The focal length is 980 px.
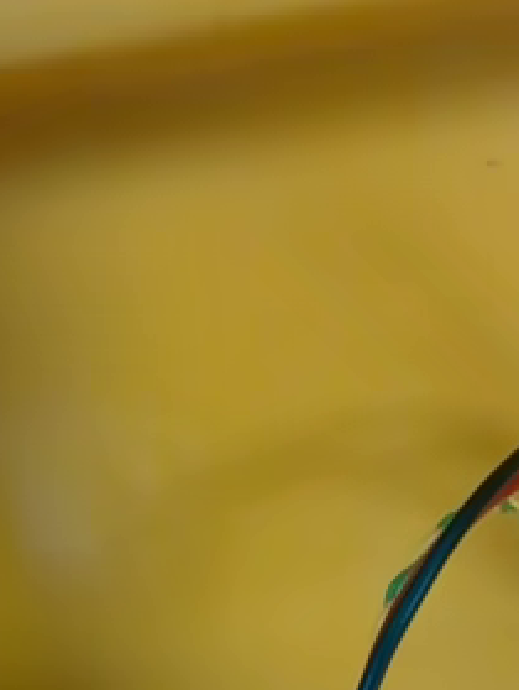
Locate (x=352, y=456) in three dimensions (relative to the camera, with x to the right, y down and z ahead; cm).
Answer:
(1.4, 1.7, 14.5)

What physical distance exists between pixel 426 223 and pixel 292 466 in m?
0.04

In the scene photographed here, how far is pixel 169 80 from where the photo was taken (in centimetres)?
13.0

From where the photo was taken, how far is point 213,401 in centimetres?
14.4

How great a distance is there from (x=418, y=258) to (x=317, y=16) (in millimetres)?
34

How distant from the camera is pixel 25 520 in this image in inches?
5.99

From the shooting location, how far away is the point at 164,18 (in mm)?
127

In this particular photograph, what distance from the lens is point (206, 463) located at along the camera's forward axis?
14.7cm

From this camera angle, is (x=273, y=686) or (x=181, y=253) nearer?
(x=181, y=253)

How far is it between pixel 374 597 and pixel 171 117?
3.10 inches

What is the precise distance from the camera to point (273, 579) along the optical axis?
15.3cm

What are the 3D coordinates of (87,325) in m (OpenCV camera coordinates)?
(-0.024, -0.003, 0.141)

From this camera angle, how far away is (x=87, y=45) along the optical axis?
0.423ft

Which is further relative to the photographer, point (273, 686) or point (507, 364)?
point (273, 686)

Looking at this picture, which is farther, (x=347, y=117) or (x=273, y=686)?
(x=273, y=686)

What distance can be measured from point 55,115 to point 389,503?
0.07 metres

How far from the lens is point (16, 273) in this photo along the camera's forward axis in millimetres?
140

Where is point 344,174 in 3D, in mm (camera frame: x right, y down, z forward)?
(12, -23, 132)

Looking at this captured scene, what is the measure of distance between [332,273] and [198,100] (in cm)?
2.9

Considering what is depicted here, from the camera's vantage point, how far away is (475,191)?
0.13m

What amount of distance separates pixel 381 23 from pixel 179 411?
0.06 metres
